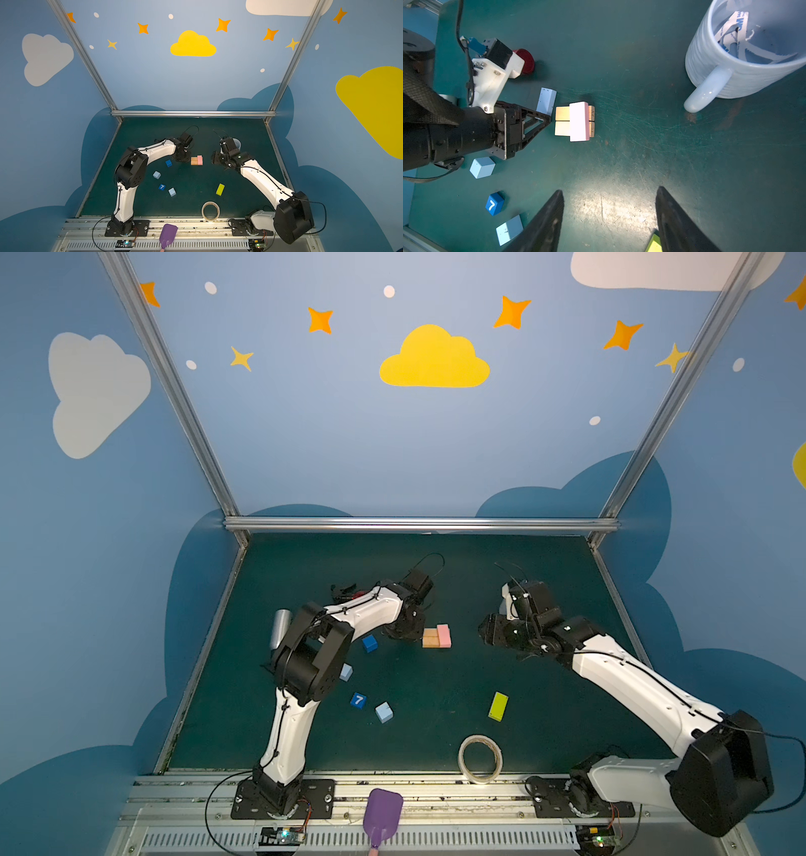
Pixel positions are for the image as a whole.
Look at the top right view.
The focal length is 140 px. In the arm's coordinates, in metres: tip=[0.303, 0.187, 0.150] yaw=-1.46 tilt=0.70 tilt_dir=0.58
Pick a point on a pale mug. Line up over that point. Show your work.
Pale mug: pixel (743, 54)
Going straight down, the gripper lands at: (635, 162)
Offset right in the picture ~ 0.142 m
Offset up in the picture ~ 0.132 m
Picture right, in the arm's axes = (cos(yaw), sin(yaw)) = (cos(-1.46), sin(-1.46)) = (0.111, -0.994)
Picture up, in the arm's axes = (-sin(yaw), cos(yaw)) = (0.994, 0.111)
Move = offset right * picture right + offset up * picture up = 0.142 * (0.111, -0.994) + 0.132 * (0.994, 0.111) = (0.147, -0.126) m
New position = tip + move = (0.303, 0.187) + (0.147, -0.126) = (0.450, 0.061) m
Length of the move = sqrt(0.147**2 + (-0.126)**2) = 0.194 m
Lined up already (within 0.02 m)? 0.194 >= 0.02, so no
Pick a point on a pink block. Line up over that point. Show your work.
Pink block: pixel (579, 120)
Going straight down, the gripper lands at: (635, 162)
Offset right in the picture ~ -0.085 m
Offset up in the picture ~ 0.063 m
Picture right, in the arm's axes = (cos(yaw), sin(yaw)) = (cos(-1.46), sin(-1.46)) = (0.111, -0.994)
Picture up, in the arm's axes = (-sin(yaw), cos(yaw)) = (0.994, 0.111)
Move = offset right * picture right + offset up * picture up = -0.085 * (0.111, -0.994) + 0.063 * (0.994, 0.111) = (0.053, 0.091) m
New position = tip + move = (0.303, 0.187) + (0.053, 0.091) = (0.356, 0.278) m
Length of the move = sqrt(0.053**2 + 0.091**2) = 0.105 m
Lined up already (within 0.02 m)? 0.105 >= 0.02, so no
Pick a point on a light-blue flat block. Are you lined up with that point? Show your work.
Light-blue flat block: pixel (546, 101)
Going straight down, the gripper lands at: (635, 162)
Offset right in the picture ~ -0.167 m
Offset up in the picture ~ 0.103 m
Picture right, in the arm's axes = (cos(yaw), sin(yaw)) = (cos(-1.46), sin(-1.46)) = (0.111, -0.994)
Picture up, in the arm's axes = (-sin(yaw), cos(yaw)) = (0.994, 0.111)
Move = offset right * picture right + offset up * picture up = -0.167 * (0.111, -0.994) + 0.103 * (0.994, 0.111) = (0.084, 0.177) m
New position = tip + move = (0.303, 0.187) + (0.084, 0.177) = (0.387, 0.364) m
Length of the move = sqrt(0.084**2 + 0.177**2) = 0.196 m
Lined up (within 0.02 m)? 0.196 >= 0.02, so no
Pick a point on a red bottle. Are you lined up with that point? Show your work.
Red bottle: pixel (529, 63)
Going straight down, the gripper lands at: (635, 162)
Offset right in the picture ~ -0.216 m
Offset up in the picture ~ 0.186 m
Picture right, in the arm's axes = (cos(yaw), sin(yaw)) = (cos(-1.46), sin(-1.46)) = (0.111, -0.994)
Picture up, in the arm's axes = (-sin(yaw), cos(yaw)) = (0.994, 0.111)
Move = offset right * picture right + offset up * picture up = -0.216 * (0.111, -0.994) + 0.186 * (0.994, 0.111) = (0.161, 0.235) m
New position = tip + move = (0.303, 0.187) + (0.161, 0.235) = (0.464, 0.422) m
Length of the move = sqrt(0.161**2 + 0.235**2) = 0.285 m
Lined up (within 0.02 m)? 0.285 >= 0.02, so no
